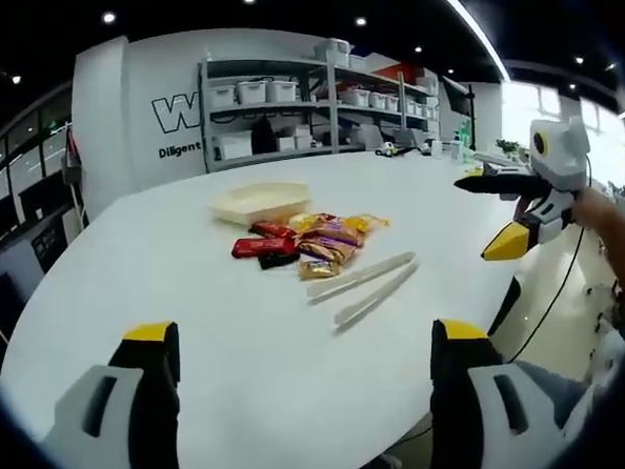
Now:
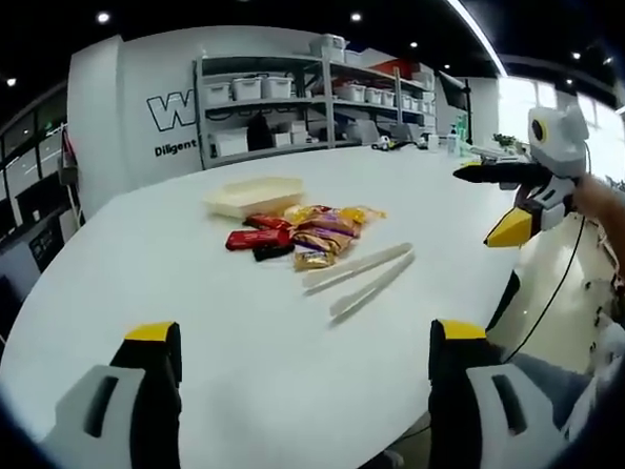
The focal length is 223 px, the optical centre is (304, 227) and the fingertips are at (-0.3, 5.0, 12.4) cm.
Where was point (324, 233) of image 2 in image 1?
[328, 243]
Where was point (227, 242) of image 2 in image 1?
[233, 249]
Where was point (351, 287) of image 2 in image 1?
[354, 296]
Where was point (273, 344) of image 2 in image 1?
[278, 351]
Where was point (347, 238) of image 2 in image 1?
[351, 247]
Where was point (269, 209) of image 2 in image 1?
[275, 217]
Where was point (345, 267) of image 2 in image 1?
[349, 277]
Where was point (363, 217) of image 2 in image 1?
[367, 226]
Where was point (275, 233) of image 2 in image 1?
[280, 242]
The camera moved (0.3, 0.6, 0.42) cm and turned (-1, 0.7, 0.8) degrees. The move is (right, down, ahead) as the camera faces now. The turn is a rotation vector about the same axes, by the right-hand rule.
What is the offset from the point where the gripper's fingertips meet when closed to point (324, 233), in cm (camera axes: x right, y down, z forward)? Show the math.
Match in image 1: (328, 243)
Lens distortion: small
Corrected for the turn = (328, 243) rotated by (1, -0.7, -0.8) degrees = (325, 239)
Parallax in y = 239 - 233 = 6 px, too small to triangulate
Estimated depth: about 27.3 cm
Right of the camera: about 2.5 cm
Down from the camera: about 0.9 cm
From the fingertips = (right, down, depth) - fingertips = (2.5, 0.9, 27.3) - (-0.3, 5.0, 12.4) = (2.8, -4.1, 14.9) cm
Would the fingertips close on that exact spot? no
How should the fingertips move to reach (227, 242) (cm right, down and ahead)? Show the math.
Match in image 1: (233, 249)
Lens distortion: small
Corrected for the turn = (233, 249) rotated by (1, -0.7, -0.8) degrees = (230, 246)
Parallax in y = 246 - 242 = 4 px, too small to triangulate
Estimated depth: about 27.8 cm
Right of the camera: about -10.0 cm
Down from the camera: about 2.0 cm
From the fingertips = (right, down, depth) - fingertips = (-10.0, 2.0, 27.8) - (-0.3, 5.0, 12.4) = (-9.7, -3.0, 15.4) cm
Would the fingertips close on that exact spot? no
